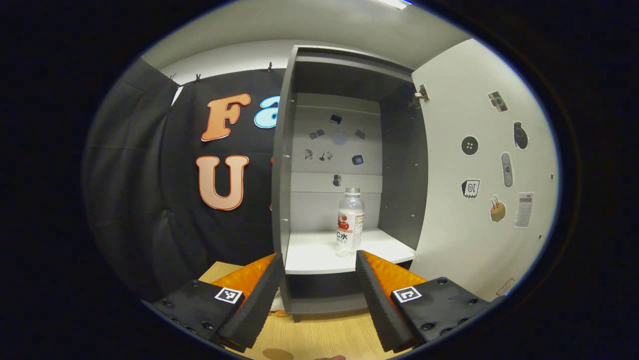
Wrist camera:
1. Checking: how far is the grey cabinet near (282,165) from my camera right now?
292 mm.
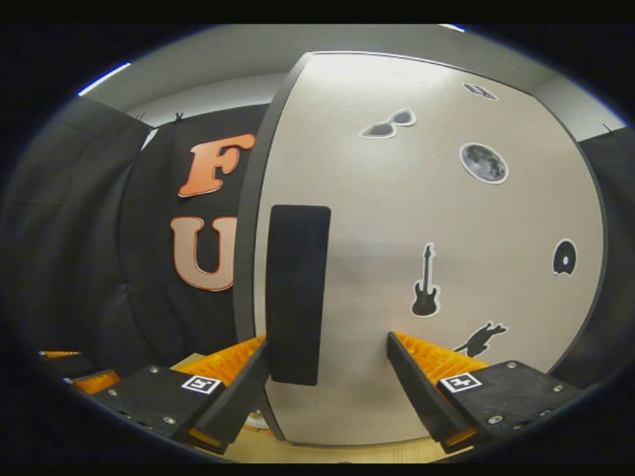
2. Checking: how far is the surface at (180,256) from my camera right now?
577 mm.
